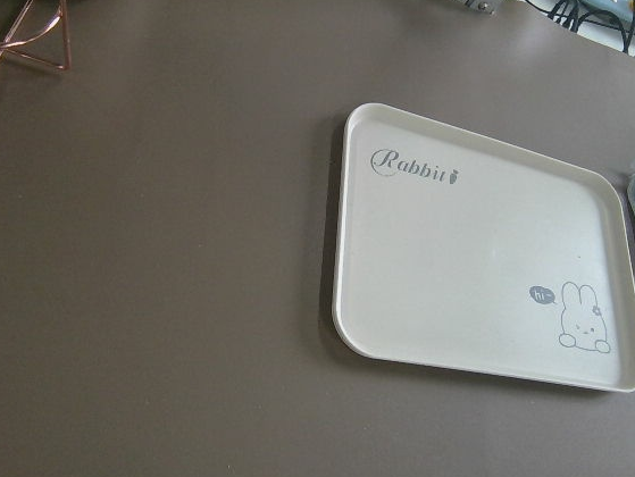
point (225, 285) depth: 368 mm
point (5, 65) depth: 368 mm
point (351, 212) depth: 423 mm
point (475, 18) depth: 563 mm
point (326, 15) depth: 489 mm
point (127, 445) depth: 314 mm
